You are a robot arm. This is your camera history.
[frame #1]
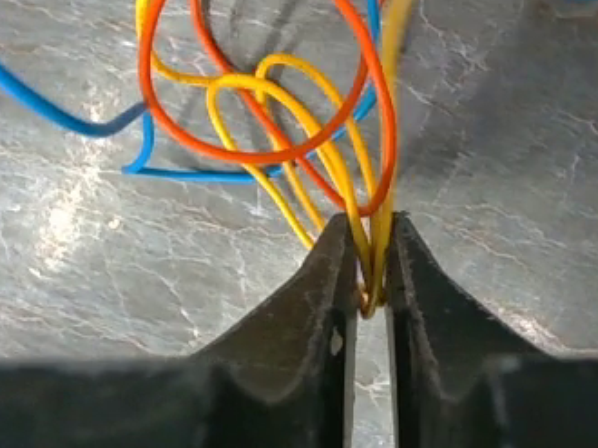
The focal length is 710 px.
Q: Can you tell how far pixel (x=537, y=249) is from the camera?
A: Roughly 15.8 centimeters.
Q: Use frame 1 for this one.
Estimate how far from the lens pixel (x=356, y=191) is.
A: Roughly 16.2 centimeters.
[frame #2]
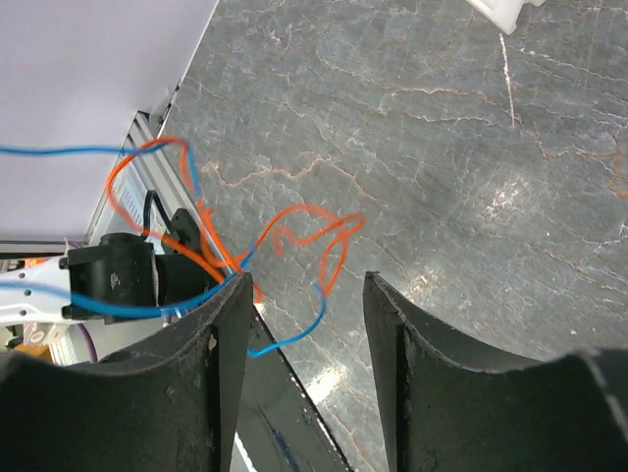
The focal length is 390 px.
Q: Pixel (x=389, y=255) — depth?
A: Roughly 32.0 centimeters.
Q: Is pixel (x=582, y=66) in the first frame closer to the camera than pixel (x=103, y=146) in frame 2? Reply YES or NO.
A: YES.
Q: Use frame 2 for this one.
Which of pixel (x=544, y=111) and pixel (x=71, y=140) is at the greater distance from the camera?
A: Pixel (x=71, y=140).
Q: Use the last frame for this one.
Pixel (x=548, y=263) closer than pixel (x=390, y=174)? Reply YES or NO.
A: YES.
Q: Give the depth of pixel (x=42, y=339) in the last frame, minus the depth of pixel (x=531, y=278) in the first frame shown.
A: 57.7 centimeters.
